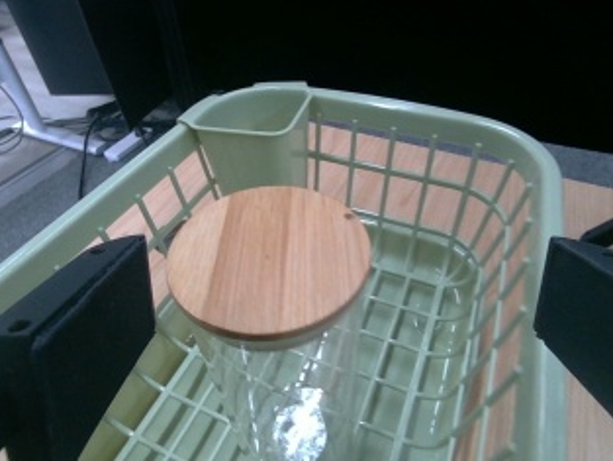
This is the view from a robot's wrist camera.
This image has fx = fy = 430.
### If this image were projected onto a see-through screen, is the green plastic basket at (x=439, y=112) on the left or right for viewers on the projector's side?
Right.

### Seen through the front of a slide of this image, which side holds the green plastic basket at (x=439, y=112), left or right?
Right.

